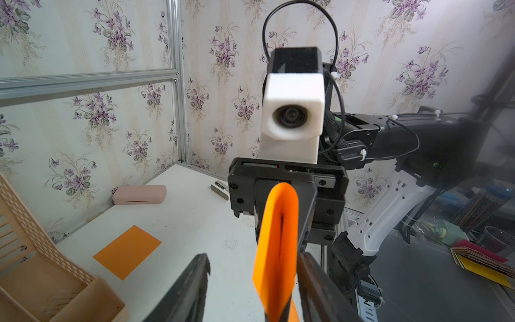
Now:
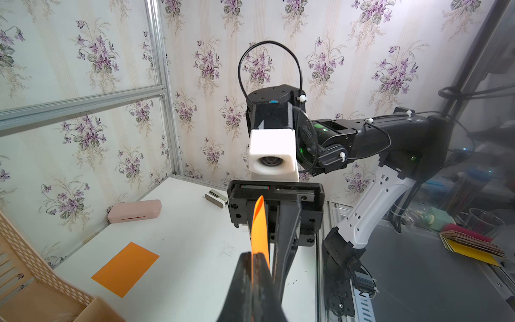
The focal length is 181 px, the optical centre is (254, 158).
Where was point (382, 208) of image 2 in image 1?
[396, 216]
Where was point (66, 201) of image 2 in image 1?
[72, 178]
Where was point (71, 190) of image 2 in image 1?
[78, 167]
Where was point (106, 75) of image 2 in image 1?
[121, 53]
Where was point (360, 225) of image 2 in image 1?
[371, 232]
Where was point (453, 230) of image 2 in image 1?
[466, 247]
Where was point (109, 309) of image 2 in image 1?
[109, 290]
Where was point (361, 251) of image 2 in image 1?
[371, 258]
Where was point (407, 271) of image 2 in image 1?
[414, 284]
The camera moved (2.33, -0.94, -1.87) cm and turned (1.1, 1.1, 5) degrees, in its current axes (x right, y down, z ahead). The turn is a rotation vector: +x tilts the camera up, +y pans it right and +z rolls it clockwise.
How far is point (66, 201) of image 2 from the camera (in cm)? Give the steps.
Same point in image 1: (72, 178)
Lens distortion: small
With the camera's turn undone = (72, 178) rotated by (-1.1, -1.1, -5) degrees = (67, 198)
Shift in y = 198 - 201 = -3 px, too small to triangulate
Depth ~ 53.9 cm
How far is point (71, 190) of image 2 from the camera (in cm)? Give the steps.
Same point in image 1: (78, 167)
Lens distortion: small
With the camera's turn undone = (78, 167) rotated by (-1.1, -1.1, -5) degrees = (72, 186)
Shift in y = 186 - 190 = -4 px, too small to triangulate
Depth ~ 54.9 cm
